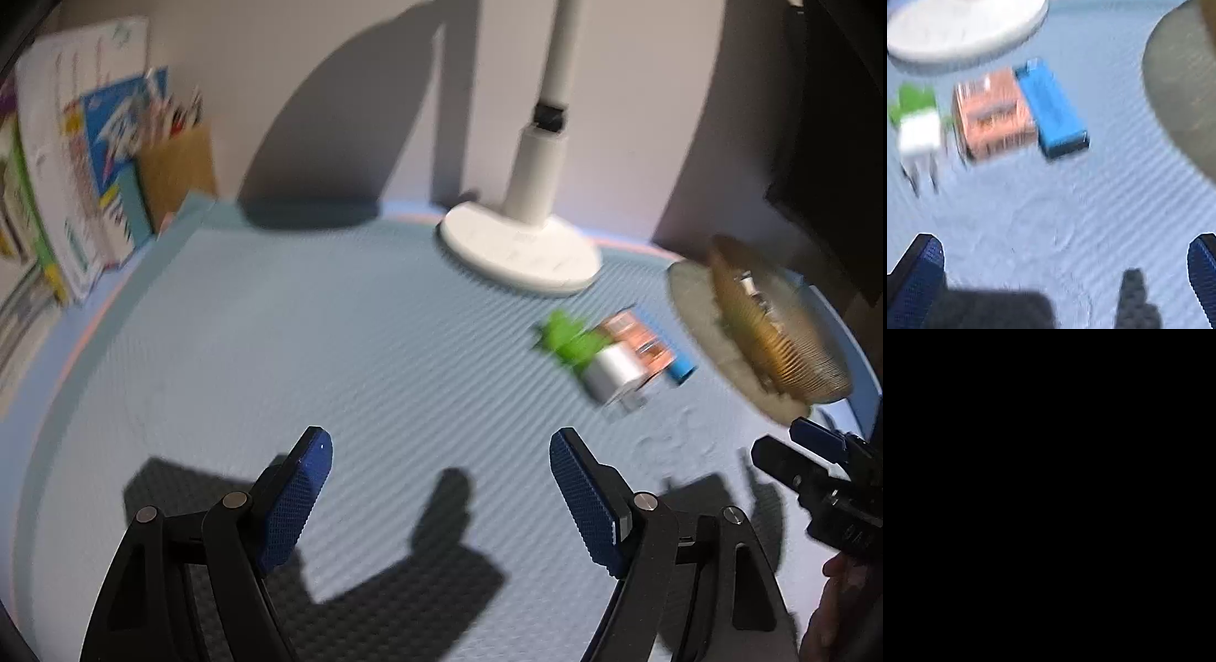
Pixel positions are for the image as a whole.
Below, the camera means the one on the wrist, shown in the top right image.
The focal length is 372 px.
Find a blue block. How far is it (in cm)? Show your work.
Location: (1052, 111)
Edge pixels: (1032, 113), (1070, 100)
Span in the image = sqrt((1070 - 1032)^2 + (113 - 100)^2) = 40 px
Actual span: about 2.5 cm
Depth = focal length * actual span / span in the image = 372 * 2.5 / 40 = 23.2 cm
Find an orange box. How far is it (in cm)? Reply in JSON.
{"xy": [993, 115], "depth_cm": 21.9}
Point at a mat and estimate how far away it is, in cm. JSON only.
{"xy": [1118, 208], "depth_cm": 19.0}
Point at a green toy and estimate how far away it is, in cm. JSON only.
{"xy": [913, 100], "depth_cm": 24.4}
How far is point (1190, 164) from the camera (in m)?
0.202
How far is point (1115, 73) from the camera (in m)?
0.259
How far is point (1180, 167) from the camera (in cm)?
20.1
